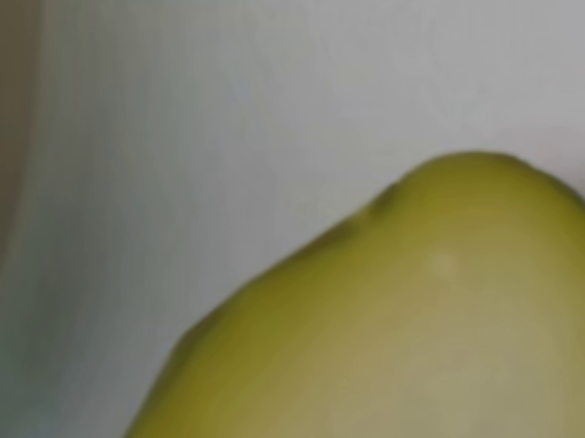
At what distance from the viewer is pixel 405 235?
8.3cm

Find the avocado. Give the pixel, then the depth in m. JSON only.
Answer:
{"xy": [428, 349], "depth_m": 0.081}

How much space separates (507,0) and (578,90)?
1.3 cm

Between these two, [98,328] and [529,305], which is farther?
[98,328]

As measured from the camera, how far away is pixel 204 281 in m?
0.133

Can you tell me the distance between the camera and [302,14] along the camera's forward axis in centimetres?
12.4

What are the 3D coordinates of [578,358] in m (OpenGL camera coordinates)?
(0.022, -0.011, -0.081)

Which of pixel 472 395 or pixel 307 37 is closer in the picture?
pixel 472 395

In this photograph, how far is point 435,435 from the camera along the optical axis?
0.264 ft

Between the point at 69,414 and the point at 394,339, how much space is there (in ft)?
0.234

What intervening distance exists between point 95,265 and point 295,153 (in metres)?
0.029

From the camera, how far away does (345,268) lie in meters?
0.084

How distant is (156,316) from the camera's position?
135 millimetres

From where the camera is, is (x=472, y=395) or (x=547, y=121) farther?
(x=547, y=121)

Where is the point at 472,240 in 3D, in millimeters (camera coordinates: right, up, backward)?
(14, -2, -82)

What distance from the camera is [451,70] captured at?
0.123 meters

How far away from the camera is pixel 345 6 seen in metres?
0.123
